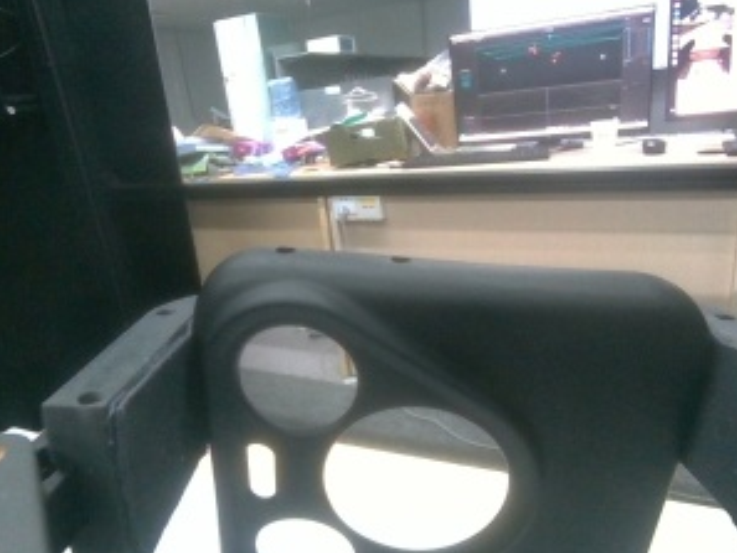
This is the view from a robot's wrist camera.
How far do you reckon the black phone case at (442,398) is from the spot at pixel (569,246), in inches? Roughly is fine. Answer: 61
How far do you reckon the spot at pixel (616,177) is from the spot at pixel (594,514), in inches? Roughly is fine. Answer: 42
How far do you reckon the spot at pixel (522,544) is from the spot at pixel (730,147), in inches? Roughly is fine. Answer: 62
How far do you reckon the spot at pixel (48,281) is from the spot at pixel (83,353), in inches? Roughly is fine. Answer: 9
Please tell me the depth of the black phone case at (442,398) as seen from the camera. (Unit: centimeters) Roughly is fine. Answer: 8
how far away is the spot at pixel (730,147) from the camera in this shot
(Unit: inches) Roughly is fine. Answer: 52
